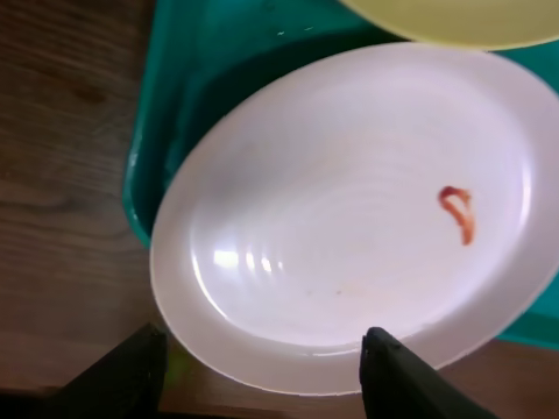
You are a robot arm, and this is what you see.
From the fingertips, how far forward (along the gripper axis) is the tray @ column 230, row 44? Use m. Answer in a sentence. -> Moving straight along its axis, the tool tip reaches the level of the tray @ column 230, row 44 after 0.073 m.
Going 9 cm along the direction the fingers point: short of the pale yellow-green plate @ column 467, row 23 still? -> No.
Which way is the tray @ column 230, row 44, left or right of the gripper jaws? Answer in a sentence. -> For alignment with the tray @ column 230, row 44, the direction of travel is left.
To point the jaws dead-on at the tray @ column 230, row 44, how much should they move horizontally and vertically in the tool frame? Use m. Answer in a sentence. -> The in-plane displacement from the gripper axis to the tray @ column 230, row 44 amounts to 0.011 m to the left and 0.066 m up.
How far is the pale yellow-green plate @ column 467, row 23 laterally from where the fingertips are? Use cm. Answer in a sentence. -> Laterally, the pale yellow-green plate @ column 467, row 23 lies away from the gripper tips by 6.5 cm to the right.
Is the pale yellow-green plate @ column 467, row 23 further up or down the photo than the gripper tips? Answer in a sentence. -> The pale yellow-green plate @ column 467, row 23 is further up in the photo.
